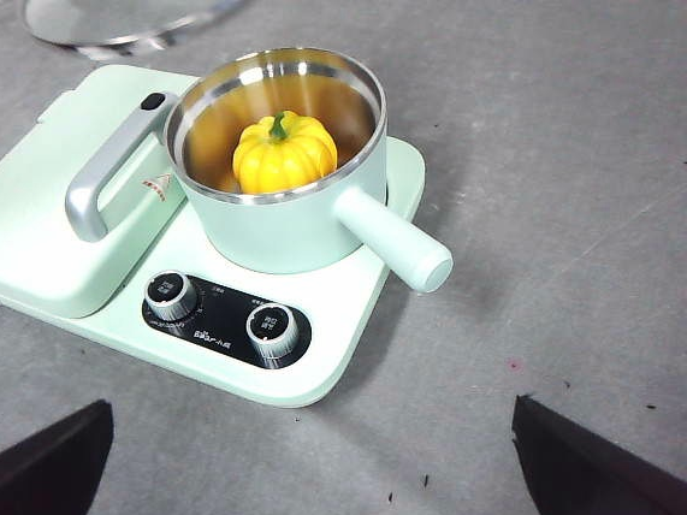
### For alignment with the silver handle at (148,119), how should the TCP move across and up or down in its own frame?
The alignment correction needed for the silver handle at (148,119) in the gripper frame is 12.7 cm to the left and 4.0 cm up.

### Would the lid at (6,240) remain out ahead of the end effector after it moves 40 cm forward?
no

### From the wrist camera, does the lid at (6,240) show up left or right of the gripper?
Relative to the end effector, the lid at (6,240) falls on the left.

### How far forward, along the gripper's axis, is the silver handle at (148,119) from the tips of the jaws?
In the gripper's forward direction, the gap from the tips to the silver handle at (148,119) measures 33.8 cm.

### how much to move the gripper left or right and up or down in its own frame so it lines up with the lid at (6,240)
The alignment correction needed for the lid at (6,240) in the end effector's frame is 23.6 cm to the left and 4.7 cm down.

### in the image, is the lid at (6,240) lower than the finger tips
No.

